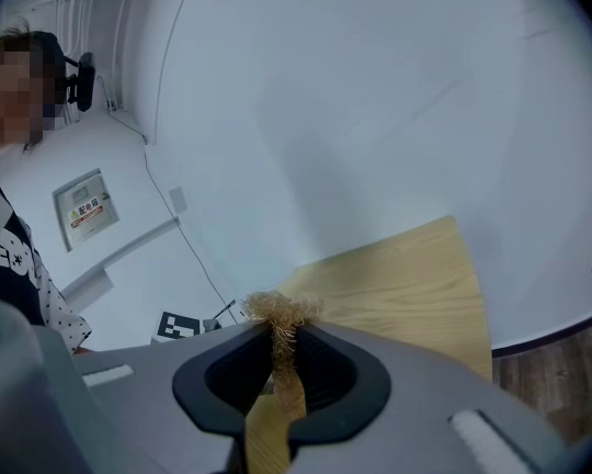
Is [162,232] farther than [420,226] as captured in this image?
Yes

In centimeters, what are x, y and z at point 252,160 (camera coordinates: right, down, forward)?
(-15.9, -28.6, 57.5)

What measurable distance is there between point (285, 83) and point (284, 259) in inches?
26.22

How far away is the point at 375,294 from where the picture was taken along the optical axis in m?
0.29

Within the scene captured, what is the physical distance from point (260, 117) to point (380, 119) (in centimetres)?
36.5

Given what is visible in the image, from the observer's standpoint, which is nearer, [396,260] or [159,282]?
[396,260]

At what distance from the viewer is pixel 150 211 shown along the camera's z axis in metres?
0.98

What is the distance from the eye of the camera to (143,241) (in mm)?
920

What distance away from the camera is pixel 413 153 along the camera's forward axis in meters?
0.32

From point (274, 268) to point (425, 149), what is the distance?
0.77 m

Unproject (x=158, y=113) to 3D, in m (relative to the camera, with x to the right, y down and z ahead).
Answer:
(-0.931, -0.864, 0.763)

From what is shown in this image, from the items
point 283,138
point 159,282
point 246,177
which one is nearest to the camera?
point 283,138

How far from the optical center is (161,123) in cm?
79.4

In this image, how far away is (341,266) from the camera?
19.37 inches

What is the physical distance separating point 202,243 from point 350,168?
119.6 centimetres

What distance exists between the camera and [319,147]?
0.43 m

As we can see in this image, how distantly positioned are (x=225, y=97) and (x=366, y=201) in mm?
625

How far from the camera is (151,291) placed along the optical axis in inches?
34.73

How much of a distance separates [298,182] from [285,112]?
219 mm

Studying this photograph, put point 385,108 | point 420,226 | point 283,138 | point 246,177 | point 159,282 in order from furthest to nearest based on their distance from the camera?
point 159,282 > point 246,177 > point 283,138 > point 420,226 > point 385,108

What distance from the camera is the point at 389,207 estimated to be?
1.356ft

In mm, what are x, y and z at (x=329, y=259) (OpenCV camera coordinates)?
(122, 81, 597)

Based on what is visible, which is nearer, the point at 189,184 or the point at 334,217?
the point at 334,217
